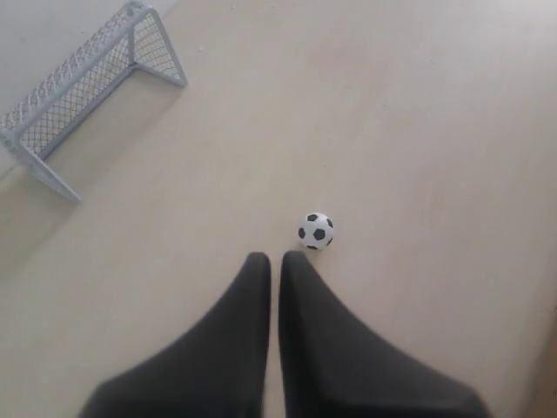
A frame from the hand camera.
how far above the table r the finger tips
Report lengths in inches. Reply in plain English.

The drop is 10.8 inches.

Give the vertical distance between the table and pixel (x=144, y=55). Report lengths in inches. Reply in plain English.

Its height is 0.6 inches.

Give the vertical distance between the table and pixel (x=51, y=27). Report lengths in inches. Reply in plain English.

It's 3.8 inches up.

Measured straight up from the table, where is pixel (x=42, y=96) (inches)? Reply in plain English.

Its height is 4.8 inches.

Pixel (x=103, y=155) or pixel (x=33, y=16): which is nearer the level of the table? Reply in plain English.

It's pixel (x=103, y=155).

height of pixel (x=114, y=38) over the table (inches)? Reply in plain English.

It's 4.9 inches up.

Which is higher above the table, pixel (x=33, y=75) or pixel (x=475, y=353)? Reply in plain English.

It's pixel (x=33, y=75).

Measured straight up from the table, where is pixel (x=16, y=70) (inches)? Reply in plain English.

Its height is 3.3 inches.

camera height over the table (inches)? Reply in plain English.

The camera is at 15.4 inches.

